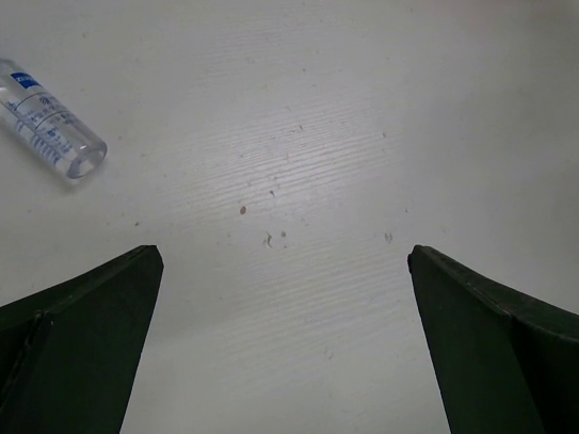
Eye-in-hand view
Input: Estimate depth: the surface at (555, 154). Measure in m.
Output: around 0.352 m
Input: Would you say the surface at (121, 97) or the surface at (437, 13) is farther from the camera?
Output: the surface at (437, 13)
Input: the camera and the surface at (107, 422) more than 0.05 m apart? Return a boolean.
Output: true
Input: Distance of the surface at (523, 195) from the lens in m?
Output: around 0.335 m
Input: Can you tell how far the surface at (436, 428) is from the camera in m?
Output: around 0.276 m
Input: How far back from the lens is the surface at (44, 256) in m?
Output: around 0.258 m
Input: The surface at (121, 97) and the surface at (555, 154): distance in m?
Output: around 0.355 m
